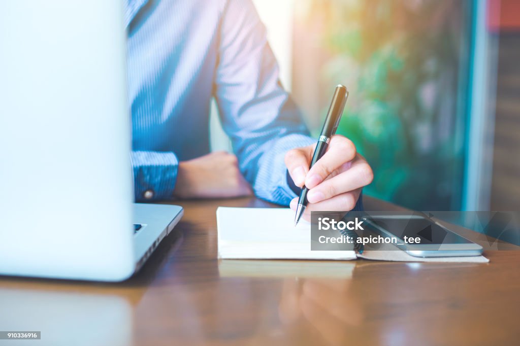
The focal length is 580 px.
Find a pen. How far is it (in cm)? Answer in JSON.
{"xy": [324, 139], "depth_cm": 56.4}
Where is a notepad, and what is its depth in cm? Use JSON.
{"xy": [289, 240], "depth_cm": 47.7}
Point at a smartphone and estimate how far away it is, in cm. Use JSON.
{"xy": [423, 236], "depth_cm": 50.7}
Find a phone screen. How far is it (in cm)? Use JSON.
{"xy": [417, 229], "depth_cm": 52.0}
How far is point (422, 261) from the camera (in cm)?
47.0
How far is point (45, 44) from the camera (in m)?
0.37
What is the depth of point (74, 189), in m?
0.39
